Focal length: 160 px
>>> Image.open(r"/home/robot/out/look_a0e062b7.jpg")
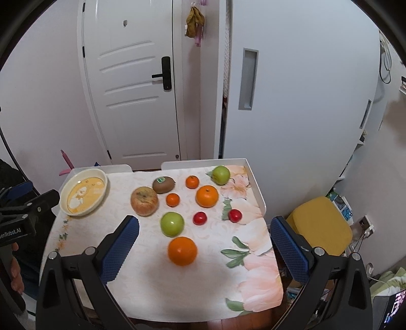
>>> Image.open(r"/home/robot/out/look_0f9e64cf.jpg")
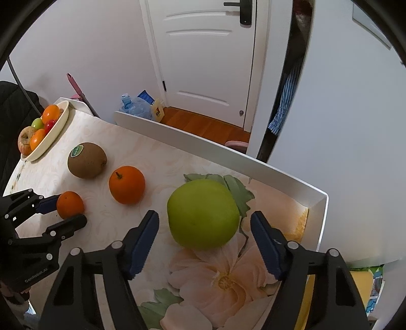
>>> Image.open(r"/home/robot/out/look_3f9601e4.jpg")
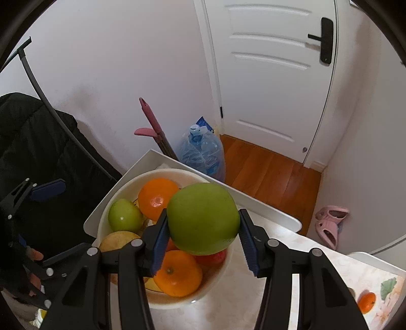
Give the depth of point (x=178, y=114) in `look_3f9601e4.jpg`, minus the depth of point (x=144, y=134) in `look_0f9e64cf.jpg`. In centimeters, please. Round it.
73
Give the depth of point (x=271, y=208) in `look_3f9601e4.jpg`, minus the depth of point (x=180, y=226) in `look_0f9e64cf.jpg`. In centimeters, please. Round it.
8
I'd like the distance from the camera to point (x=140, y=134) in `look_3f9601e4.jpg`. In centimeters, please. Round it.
45
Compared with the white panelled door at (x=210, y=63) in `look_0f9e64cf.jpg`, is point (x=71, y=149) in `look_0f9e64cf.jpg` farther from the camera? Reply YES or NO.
NO
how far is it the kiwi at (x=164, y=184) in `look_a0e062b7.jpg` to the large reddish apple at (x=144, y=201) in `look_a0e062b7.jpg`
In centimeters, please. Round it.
8
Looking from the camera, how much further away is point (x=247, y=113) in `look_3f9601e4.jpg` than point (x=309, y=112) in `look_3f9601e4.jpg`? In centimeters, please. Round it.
33
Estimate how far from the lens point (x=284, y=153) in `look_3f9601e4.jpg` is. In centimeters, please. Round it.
113
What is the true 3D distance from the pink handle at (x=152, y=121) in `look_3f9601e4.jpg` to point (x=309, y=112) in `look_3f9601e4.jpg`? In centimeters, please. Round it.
91
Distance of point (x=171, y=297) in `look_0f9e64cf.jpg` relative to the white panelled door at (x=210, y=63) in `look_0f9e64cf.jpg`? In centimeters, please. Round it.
113
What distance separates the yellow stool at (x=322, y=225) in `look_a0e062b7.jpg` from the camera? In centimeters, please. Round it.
64
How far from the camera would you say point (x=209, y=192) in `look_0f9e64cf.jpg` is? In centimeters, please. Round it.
10
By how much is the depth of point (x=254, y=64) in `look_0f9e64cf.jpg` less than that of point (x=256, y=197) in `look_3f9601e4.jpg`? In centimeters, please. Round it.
29
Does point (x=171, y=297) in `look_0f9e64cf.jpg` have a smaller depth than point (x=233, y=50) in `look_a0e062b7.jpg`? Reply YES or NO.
YES
